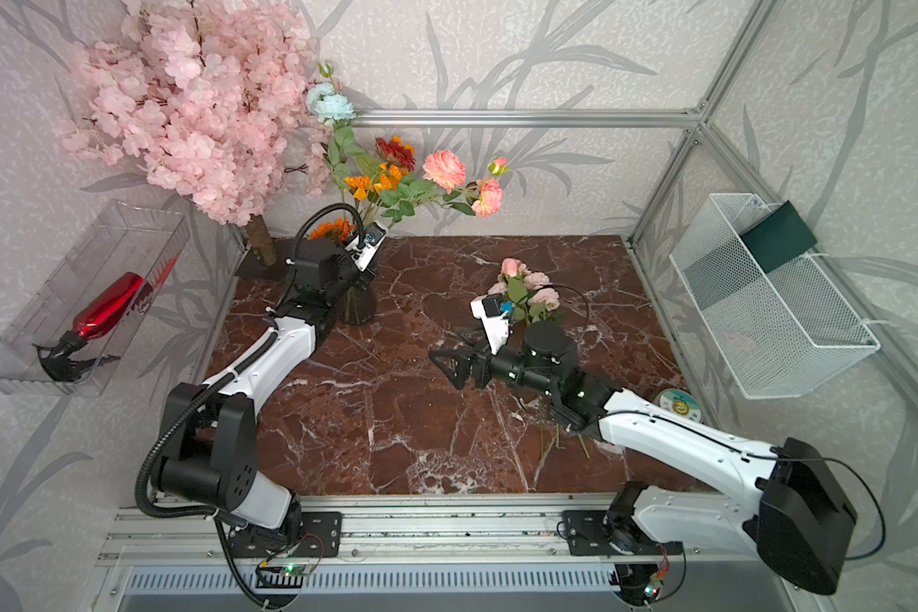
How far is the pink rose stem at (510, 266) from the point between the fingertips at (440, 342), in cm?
39.5
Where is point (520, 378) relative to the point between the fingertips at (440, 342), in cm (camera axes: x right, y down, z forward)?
12.0, 4.2, -8.8
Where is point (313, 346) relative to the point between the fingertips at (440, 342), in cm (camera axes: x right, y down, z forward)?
-19.8, -1.1, -10.2
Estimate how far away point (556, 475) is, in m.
0.819
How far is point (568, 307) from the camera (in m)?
1.079
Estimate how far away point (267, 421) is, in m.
0.888
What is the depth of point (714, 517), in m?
0.518
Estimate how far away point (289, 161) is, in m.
1.072
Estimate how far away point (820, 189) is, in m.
0.709
